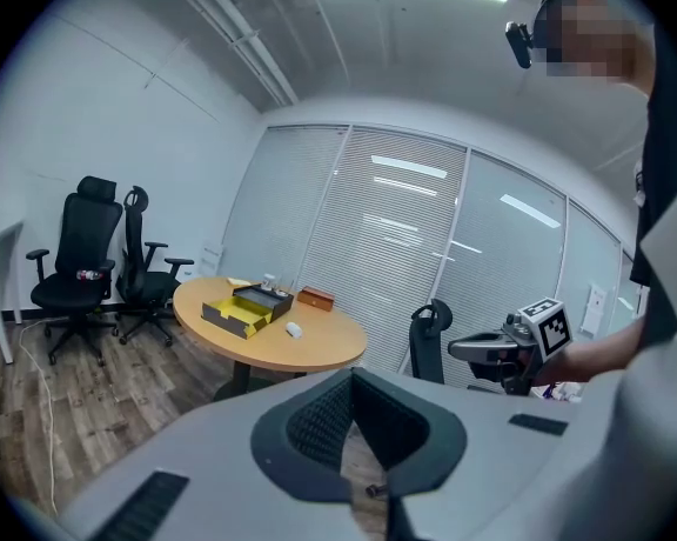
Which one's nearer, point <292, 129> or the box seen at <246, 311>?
box seen at <246, 311>
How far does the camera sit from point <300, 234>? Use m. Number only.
1.55
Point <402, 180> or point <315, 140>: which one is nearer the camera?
point <402, 180>
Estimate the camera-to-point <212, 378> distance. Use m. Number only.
1.02
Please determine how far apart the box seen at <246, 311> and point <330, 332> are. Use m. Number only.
0.39
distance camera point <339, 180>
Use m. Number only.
1.47
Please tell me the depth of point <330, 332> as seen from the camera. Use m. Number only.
0.82
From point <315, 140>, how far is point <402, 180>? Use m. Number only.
1.00
